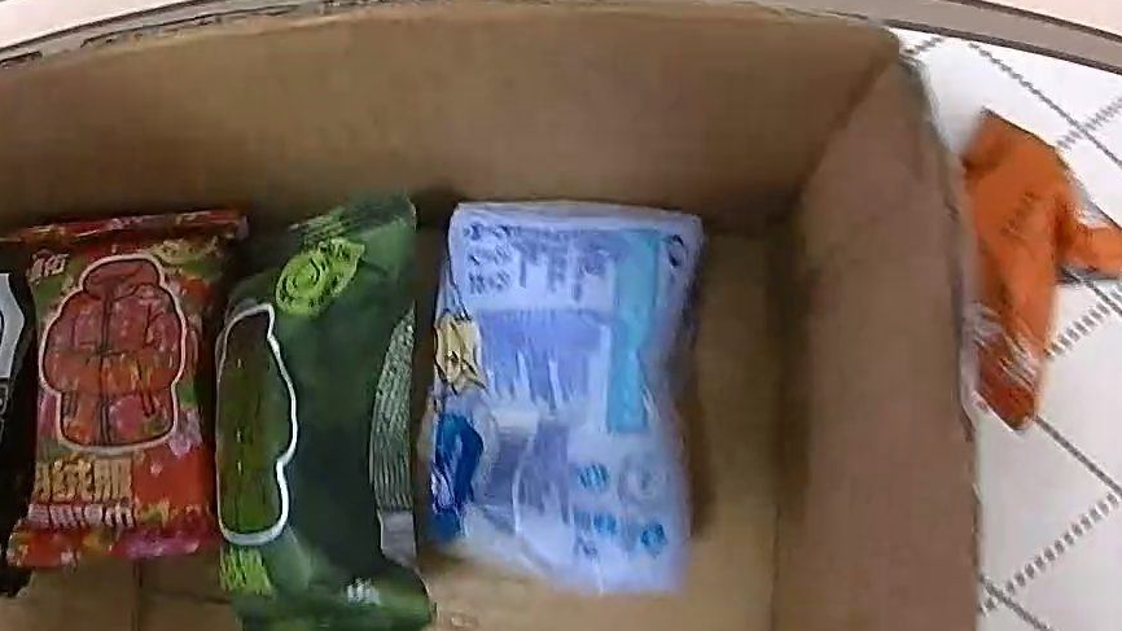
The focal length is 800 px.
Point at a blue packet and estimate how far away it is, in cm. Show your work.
Pixel: (556, 447)
Endpoints: (555, 582), (571, 204)
Apparent span = √((571 − 555)² + (582 − 204)²) = 378 px
Physical span ≈ 9.5 cm
Depth = focal length × physical span / apparent span = 800 × 9.5 / 378 = 20.1 cm
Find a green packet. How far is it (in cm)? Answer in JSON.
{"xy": [318, 337], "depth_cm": 19.1}
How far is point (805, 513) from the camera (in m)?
0.20
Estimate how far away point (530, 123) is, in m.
0.17
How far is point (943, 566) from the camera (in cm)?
12.3
